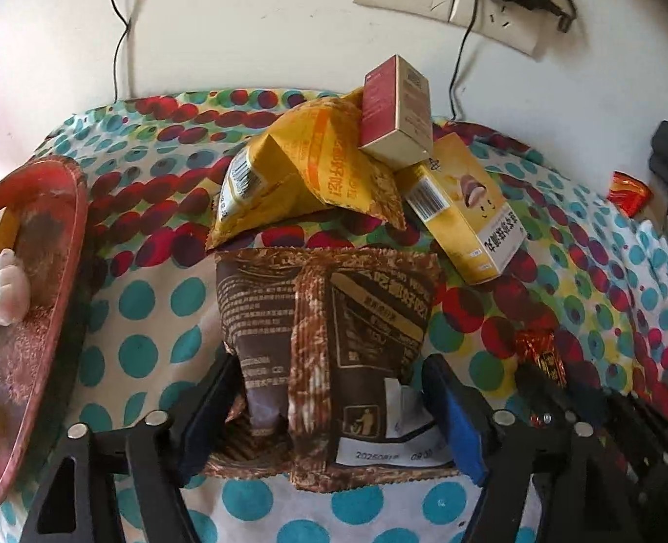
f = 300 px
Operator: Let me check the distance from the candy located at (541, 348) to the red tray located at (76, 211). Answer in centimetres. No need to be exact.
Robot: Approximately 30 centimetres.
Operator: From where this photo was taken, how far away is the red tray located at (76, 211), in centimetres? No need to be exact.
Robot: Approximately 14 centimetres.
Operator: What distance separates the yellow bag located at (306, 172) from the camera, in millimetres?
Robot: Approximately 140 millimetres.
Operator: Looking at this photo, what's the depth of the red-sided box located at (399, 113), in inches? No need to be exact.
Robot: Approximately 5 inches.
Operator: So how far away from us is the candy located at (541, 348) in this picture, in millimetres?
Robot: Approximately 138 millimetres.
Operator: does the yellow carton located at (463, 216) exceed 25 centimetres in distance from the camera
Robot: Nope.
